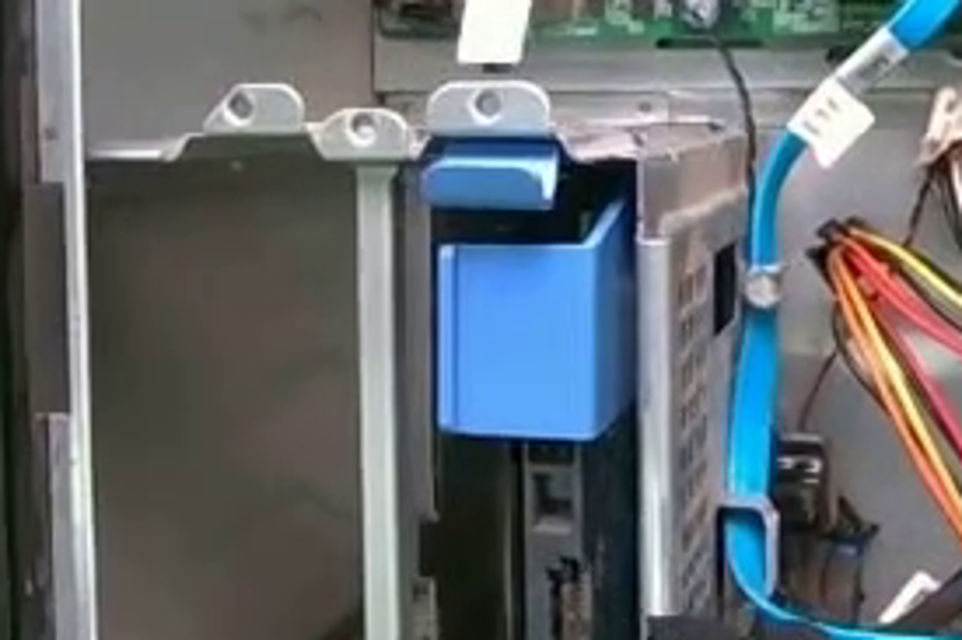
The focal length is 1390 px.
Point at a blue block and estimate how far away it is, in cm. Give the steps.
Pixel: (536, 316)
Opposite edges: (439, 321), (634, 321)
Apparent size = 634 − 439 = 195 px
True size ≈ 2.8 cm
Distance from the camera = focal length × true size / apparent size = 1390 × 2.8 / 195 = 20.0 cm
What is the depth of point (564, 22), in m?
0.330
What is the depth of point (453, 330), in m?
0.189
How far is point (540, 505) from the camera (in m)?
0.195
